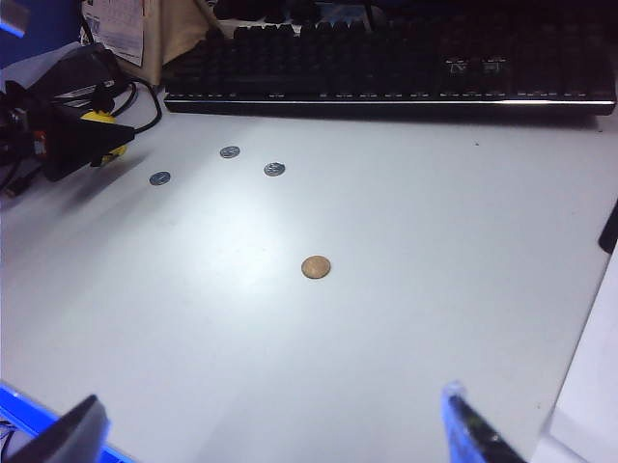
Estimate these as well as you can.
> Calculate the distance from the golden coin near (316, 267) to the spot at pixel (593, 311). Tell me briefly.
6.6 inches or so.
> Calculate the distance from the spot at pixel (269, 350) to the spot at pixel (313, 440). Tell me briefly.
2.3 inches or so.
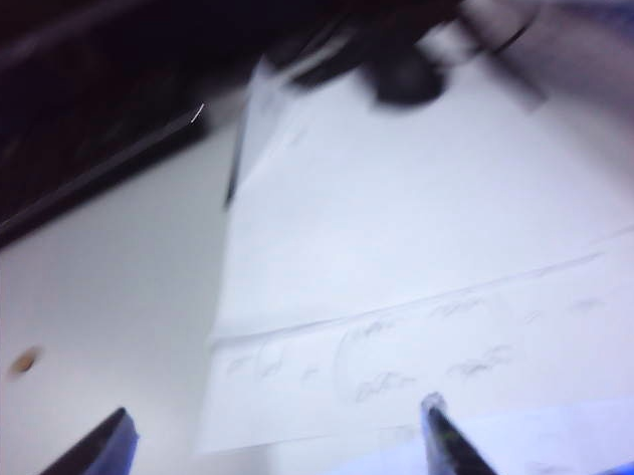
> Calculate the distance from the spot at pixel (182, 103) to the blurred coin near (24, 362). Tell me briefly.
10.6 inches or so.
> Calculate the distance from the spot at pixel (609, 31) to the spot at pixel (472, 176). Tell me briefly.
5.7 inches or so.
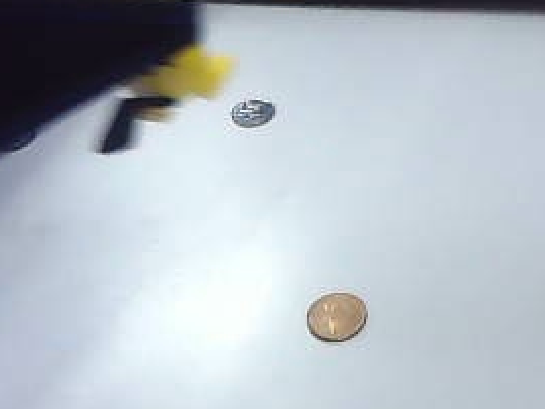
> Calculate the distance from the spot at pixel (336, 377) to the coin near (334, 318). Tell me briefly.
0.9 inches or so.
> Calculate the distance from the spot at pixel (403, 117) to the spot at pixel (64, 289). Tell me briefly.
5.8 inches or so.
